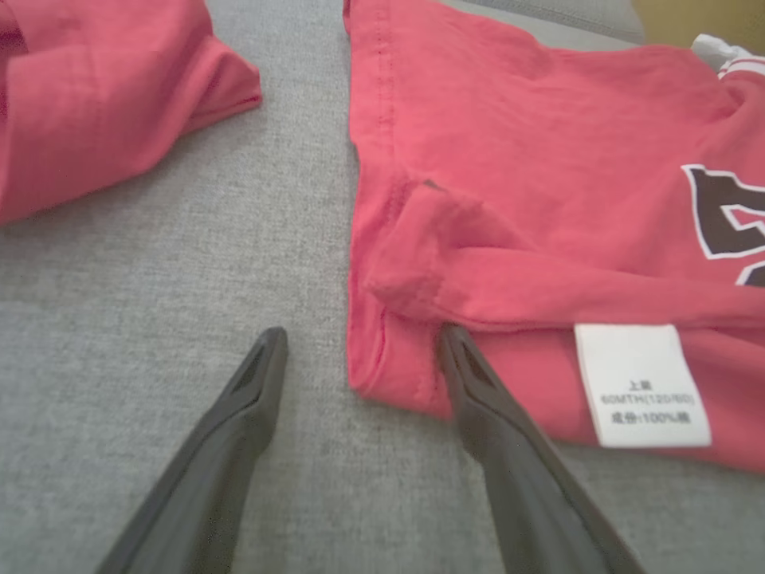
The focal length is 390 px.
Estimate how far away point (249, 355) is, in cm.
9.3
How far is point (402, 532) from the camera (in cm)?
8.9
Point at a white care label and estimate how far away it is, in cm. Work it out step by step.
Position in the image: (649, 415)
Edge pixels: (586, 393), (691, 377)
Span in the image = sqrt((691 - 586)^2 + (393 - 377)^2) = 106 px
Real span: about 2.7 cm
Depth = focal length * real span / span in the image = 390 * 2.7 / 106 = 9.9 cm
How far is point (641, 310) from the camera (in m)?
0.108
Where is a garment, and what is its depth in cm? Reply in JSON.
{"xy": [600, 188], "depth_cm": 15.1}
